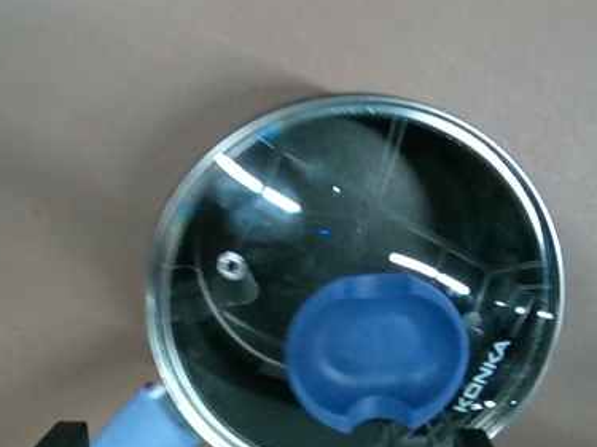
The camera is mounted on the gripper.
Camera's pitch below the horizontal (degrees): 78 deg
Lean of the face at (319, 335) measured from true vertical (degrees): 86 deg
